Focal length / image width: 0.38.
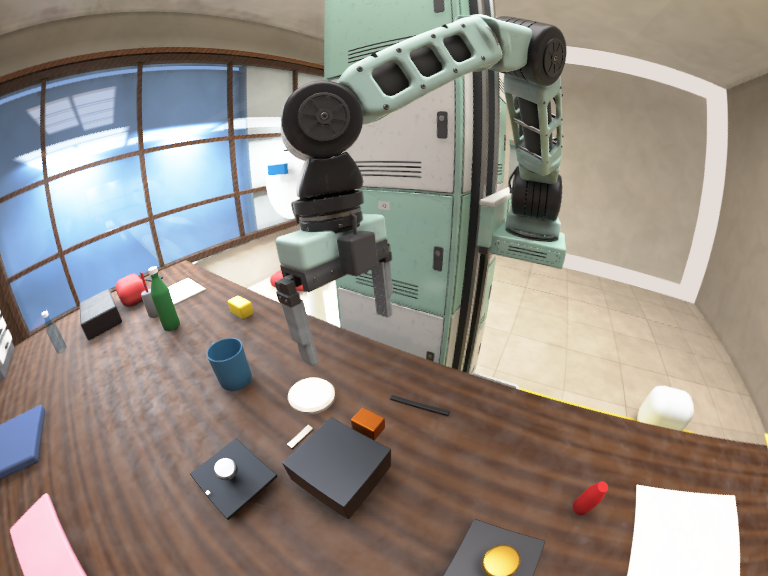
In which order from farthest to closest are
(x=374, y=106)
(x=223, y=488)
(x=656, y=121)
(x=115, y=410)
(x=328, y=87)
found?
(x=656, y=121) → (x=115, y=410) → (x=223, y=488) → (x=374, y=106) → (x=328, y=87)

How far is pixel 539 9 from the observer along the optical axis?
144.4cm

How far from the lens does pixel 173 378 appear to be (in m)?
0.60

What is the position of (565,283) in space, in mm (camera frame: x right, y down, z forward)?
(1971, -49, 2737)

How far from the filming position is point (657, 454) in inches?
13.41

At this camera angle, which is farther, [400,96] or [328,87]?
[400,96]

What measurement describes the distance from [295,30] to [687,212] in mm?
5388

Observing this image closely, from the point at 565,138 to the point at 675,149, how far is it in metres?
1.68

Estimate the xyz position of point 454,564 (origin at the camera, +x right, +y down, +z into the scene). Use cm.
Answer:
(9.3, 36.6, 25.3)

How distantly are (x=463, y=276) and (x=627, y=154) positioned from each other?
3.95 metres

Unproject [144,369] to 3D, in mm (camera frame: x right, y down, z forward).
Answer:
(-688, 234, 613)

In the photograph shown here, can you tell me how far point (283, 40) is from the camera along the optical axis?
2.13 metres

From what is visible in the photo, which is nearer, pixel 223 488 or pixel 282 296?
pixel 282 296

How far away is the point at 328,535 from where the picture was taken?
0.32 meters

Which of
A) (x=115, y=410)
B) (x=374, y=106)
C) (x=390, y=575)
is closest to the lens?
(x=374, y=106)

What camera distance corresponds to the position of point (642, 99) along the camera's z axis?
2129 millimetres

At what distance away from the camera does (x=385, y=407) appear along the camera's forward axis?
56.6 cm

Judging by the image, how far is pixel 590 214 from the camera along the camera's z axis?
127.16 inches

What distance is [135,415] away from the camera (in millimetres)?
467

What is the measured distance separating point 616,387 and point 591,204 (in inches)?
113.42

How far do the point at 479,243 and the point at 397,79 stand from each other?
480 millimetres

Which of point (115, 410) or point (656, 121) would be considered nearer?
point (115, 410)

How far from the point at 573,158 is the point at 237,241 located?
4.18m
